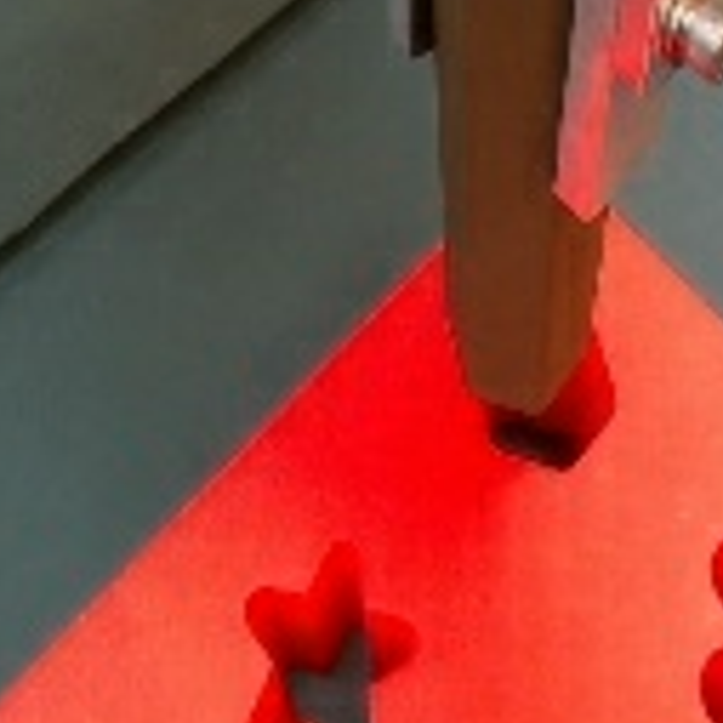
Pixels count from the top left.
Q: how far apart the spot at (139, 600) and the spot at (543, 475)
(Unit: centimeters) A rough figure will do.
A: 9 cm.
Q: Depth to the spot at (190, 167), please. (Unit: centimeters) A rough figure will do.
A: 32 cm.
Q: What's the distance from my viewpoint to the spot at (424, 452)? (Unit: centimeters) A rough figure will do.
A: 22 cm.
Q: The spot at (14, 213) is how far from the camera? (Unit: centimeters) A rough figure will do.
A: 30 cm.
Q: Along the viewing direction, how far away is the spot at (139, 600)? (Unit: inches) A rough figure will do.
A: 8 in.
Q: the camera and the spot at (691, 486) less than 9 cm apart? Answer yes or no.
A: No.
